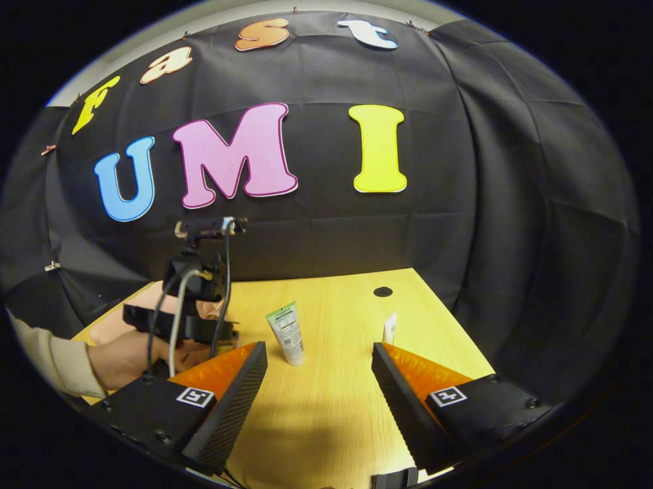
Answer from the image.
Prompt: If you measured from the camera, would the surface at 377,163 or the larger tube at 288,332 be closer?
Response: The larger tube at 288,332

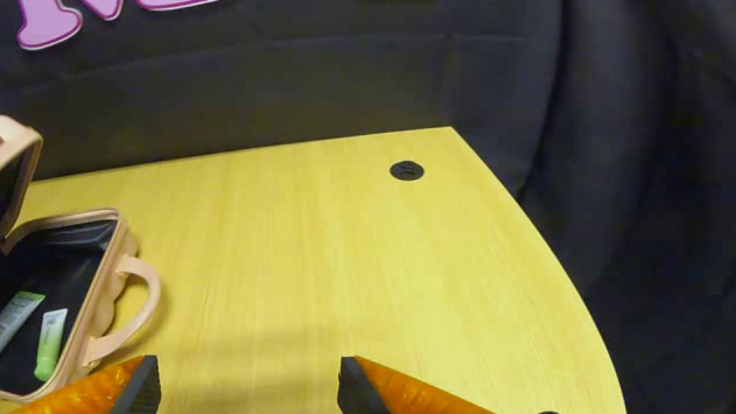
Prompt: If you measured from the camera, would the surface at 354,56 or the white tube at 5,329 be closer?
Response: The white tube at 5,329

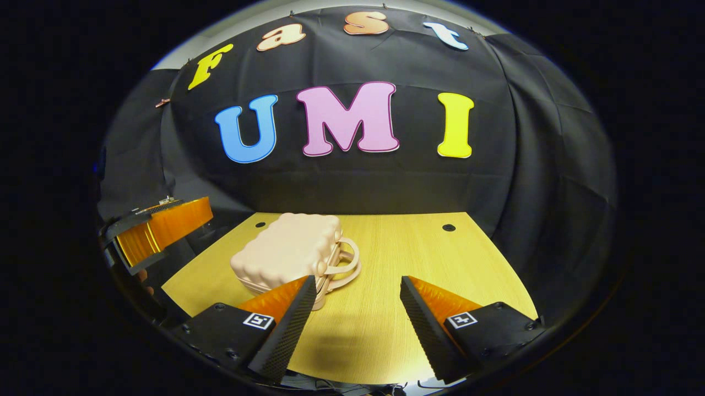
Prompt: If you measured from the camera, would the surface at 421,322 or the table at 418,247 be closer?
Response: The surface at 421,322

